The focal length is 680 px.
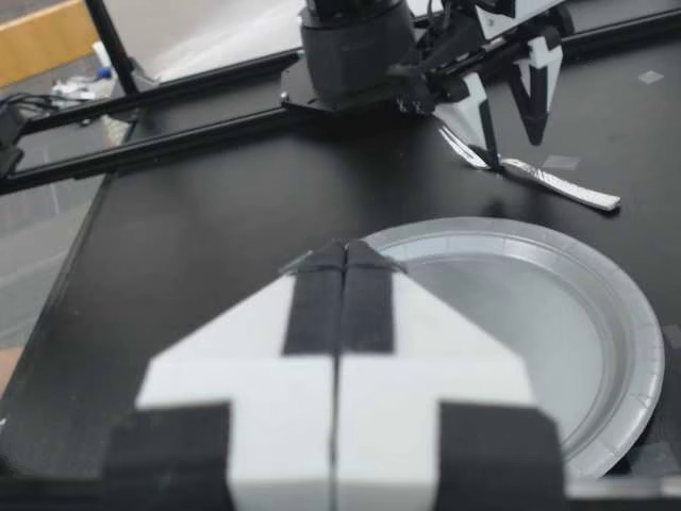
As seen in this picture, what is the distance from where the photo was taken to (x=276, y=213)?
0.648m

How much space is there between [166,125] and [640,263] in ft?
2.127

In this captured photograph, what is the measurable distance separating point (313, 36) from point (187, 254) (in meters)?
0.298

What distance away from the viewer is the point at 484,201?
0.578 metres

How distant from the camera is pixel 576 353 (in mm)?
418

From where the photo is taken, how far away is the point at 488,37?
1.572 feet

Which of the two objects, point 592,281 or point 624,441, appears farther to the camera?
point 592,281

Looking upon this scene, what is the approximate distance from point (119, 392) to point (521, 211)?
345 mm

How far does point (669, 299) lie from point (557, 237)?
91 mm

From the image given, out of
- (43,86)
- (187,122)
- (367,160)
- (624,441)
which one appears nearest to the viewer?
(624,441)

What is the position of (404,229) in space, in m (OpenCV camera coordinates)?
(0.056, -0.029, 0.556)

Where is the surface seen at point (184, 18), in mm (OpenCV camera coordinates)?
(-235, -380, 1043)

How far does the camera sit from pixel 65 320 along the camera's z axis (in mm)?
592

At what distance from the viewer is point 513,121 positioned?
0.677 metres

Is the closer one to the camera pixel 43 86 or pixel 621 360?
pixel 621 360

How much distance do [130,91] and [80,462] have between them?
2.244 ft

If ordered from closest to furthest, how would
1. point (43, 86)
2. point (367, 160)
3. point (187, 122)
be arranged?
point (367, 160) < point (187, 122) < point (43, 86)

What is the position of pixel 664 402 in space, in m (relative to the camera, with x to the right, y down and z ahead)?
(0.184, 0.077, 0.380)

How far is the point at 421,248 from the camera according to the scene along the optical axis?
0.536 meters

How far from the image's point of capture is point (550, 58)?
1.673 ft

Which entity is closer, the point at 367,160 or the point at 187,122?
the point at 367,160

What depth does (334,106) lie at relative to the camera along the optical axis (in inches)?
29.80

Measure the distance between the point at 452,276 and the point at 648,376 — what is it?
15.9cm
